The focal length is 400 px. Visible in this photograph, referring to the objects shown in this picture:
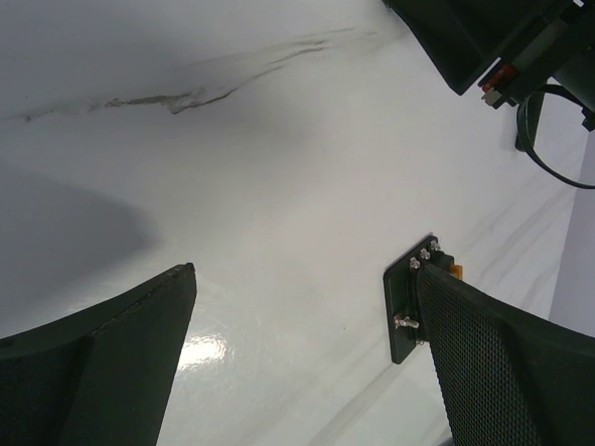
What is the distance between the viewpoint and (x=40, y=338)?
79mm

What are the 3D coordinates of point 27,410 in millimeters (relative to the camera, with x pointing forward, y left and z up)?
(64, 44, -30)

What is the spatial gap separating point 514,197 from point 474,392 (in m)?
0.407

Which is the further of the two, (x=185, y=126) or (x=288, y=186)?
(x=288, y=186)

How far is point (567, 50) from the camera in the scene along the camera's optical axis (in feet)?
0.536

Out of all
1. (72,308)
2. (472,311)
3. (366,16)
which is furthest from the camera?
(366,16)

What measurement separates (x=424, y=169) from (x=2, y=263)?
10.19 inches

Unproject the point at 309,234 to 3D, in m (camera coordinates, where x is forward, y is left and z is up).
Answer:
(0.223, -0.007, -0.006)

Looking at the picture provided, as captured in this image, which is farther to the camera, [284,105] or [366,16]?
[366,16]

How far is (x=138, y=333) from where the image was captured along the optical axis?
0.340 ft

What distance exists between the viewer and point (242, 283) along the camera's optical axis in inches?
7.77

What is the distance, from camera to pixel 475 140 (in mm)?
347

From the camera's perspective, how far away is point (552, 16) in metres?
0.161

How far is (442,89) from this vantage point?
0.292 metres

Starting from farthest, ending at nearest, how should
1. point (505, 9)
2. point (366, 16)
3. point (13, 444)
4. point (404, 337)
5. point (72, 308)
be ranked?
point (404, 337)
point (366, 16)
point (505, 9)
point (72, 308)
point (13, 444)

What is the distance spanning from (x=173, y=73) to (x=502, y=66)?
6.24 inches

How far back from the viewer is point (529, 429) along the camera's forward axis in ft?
0.244

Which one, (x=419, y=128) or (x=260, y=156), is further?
(x=419, y=128)

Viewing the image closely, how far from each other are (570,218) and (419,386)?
0.492m

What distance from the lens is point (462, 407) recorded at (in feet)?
0.351

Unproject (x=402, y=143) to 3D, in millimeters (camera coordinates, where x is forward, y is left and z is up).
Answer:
(269, -72, 55)

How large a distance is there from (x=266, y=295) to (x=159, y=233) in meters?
0.070

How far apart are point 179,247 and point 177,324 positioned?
0.148ft
